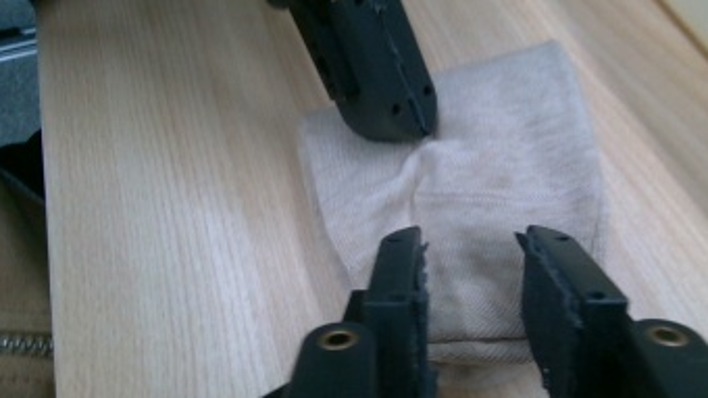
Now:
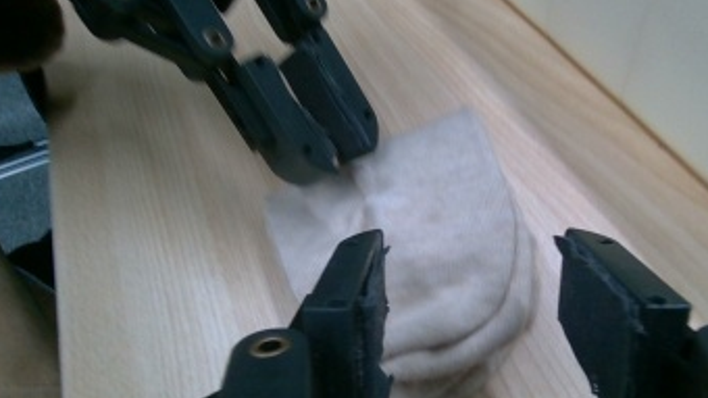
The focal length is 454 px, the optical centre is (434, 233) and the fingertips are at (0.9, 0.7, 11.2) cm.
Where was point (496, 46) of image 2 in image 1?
out of view
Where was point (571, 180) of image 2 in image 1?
[652, 146]
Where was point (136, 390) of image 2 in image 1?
[138, 335]
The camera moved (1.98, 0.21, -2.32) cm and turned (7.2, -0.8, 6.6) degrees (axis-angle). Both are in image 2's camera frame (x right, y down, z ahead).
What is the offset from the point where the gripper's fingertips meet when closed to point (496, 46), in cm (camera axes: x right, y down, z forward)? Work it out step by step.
In image 1: out of view, so can't triangulate
Estimated depth ≈ 23.2 cm
Right of the camera = (x - centre x) * depth / focal length = (496 - 434) * 23.2 / 454 = 3.2 cm
Down from the camera = (y - centre y) * depth / focal length = (46 - 233) * 23.2 / 454 = -9.6 cm
From the fingertips = (right, down, depth) - fingertips = (3.2, -9.6, 23.2) - (0.9, 0.7, 11.2) = (2.3, -10.3, 12.0) cm
Between the fingers? no
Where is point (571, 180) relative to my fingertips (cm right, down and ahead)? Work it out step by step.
In image 1: (652, 146)
Lens distortion: small
Without the rotation = (652, 146) rotated by (-7.2, 0.8, -6.6) degrees = (647, 179)
Parallax in x = 647 - 571 = 76 px
Pixels from centre = 647 - 434 = 213 px
Depth = (focal length * move right - pixels from centre * move ahead) / parallax = (454 * 1.98 - 213 * (-2.32)) / 76 = (898.92 - (-494.16)) / 76 = 1393.08 / 76 = 18.3 cm
Right of the camera = (x - centre x) * depth / focal length = (571 - 434) * 18.3 / 454 = 5.5 cm
Down from the camera = (y - centre y) * depth / focal length = (180 - 233) * 18.3 / 454 = -2.1 cm
From the fingertips = (right, down, depth) - fingertips = (5.5, -2.1, 18.3) - (0.9, 0.7, 11.2) = (4.6, -2.8, 7.1) cm
Between the fingers? no
